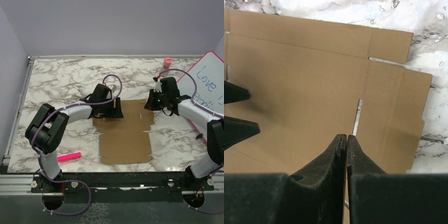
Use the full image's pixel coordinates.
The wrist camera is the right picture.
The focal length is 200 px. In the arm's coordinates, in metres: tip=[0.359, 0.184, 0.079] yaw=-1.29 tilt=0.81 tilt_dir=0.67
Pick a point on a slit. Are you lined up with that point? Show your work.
Slit: at (357, 116)
Spot straight below the gripper: (372, 123)
Offset right in the picture ≈ -0.016 m
Offset up in the picture ≈ 0.006 m
Picture right, in the arm's axes = (cos(yaw), sin(yaw)) = (cos(-1.29), sin(-1.29)) = (0.277, -0.961)
Picture up, in the arm's axes = (-sin(yaw), cos(yaw)) = (0.961, 0.277)
Move = offset right × picture right + offset up × picture up = -0.016 × (0.277, -0.961) + 0.006 × (0.961, 0.277) = (0.001, 0.017) m
New position = tip + move = (0.359, 0.184) + (0.001, 0.017) = (0.360, 0.201) m
Distance to move = √(0.001² + 0.017²) = 0.017 m
Lined up (within 0.02 m)? 0.017 < 0.02, so yes
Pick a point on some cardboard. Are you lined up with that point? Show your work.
Cardboard: at (304, 93)
Spot straight below the gripper: (372, 123)
Offset right in the picture ≈ -0.081 m
Offset up in the picture ≈ 0.030 m
Picture right, in the arm's axes = (cos(yaw), sin(yaw)) = (cos(-1.29), sin(-1.29)) = (0.277, -0.961)
Picture up, in the arm's axes = (-sin(yaw), cos(yaw)) = (0.961, 0.277)
Move = offset right × picture right + offset up × picture up = -0.081 × (0.277, -0.961) + 0.030 × (0.961, 0.277) = (0.006, 0.086) m
New position = tip + move = (0.359, 0.184) + (0.006, 0.086) = (0.365, 0.270) m
Distance to move = √(0.006² + 0.086²) = 0.086 m
Lined up (within 0.02 m)? 0.086 ≥ 0.02, so no
